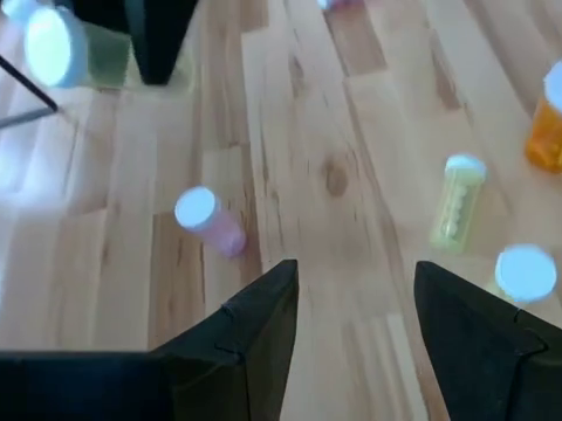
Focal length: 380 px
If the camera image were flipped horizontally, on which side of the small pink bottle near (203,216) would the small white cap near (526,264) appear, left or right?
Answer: Left
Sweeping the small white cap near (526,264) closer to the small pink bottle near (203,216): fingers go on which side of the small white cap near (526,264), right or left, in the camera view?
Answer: Right
